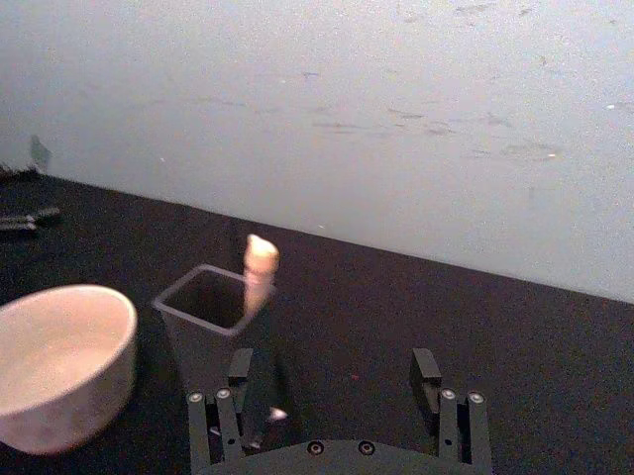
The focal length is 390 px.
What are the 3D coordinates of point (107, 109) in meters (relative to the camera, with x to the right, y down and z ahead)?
(-0.344, -0.214, 0.643)

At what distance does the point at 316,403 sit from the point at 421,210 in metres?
0.275

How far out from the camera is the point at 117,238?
0.567 m

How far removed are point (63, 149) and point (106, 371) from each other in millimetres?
637

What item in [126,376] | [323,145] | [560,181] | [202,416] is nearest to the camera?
[202,416]

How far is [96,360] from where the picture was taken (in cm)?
34.6

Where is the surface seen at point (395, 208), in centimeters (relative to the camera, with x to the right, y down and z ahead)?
(10.5, -3.8, 50.5)

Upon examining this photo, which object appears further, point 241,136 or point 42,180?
point 42,180

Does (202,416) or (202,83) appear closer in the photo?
(202,416)

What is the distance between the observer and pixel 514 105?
394 millimetres

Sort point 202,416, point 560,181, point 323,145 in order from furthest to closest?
1. point 323,145
2. point 560,181
3. point 202,416

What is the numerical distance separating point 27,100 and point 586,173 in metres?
0.899

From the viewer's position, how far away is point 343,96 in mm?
466

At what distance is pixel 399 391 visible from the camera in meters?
0.332

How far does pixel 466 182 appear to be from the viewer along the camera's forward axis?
45.1 cm

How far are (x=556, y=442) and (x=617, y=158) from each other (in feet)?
0.899

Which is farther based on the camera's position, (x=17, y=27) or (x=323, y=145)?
(x=17, y=27)

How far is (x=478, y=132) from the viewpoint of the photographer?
0.421m

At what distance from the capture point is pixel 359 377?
1.134 feet

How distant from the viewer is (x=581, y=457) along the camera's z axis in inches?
10.97

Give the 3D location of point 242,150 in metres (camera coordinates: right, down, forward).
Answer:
(-0.105, -0.127, 0.567)

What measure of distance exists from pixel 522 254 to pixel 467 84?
0.209 metres

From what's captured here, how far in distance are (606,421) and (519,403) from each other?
0.204ft
